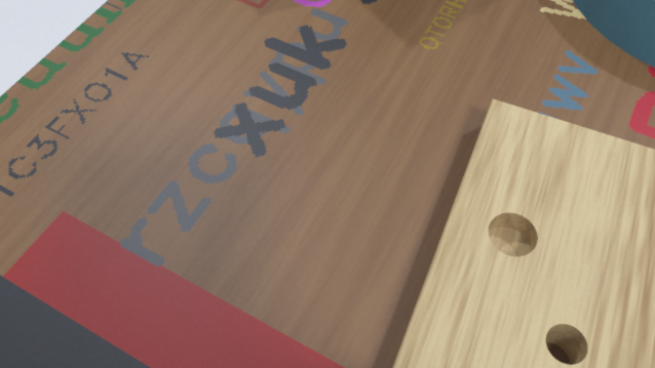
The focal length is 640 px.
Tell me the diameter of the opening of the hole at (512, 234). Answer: roughly 1.3 centimetres
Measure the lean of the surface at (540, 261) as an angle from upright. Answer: roughly 90 degrees
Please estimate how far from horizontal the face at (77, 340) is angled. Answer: roughly 0 degrees
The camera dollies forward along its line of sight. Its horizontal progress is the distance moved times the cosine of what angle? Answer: roughly 58 degrees
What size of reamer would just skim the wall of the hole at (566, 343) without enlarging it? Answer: roughly 1.0 centimetres
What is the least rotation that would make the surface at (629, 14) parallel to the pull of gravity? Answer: roughly 0 degrees
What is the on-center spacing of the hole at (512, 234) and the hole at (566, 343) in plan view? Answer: roughly 3.0 centimetres
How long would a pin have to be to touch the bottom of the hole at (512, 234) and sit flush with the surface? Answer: roughly 0.8 centimetres
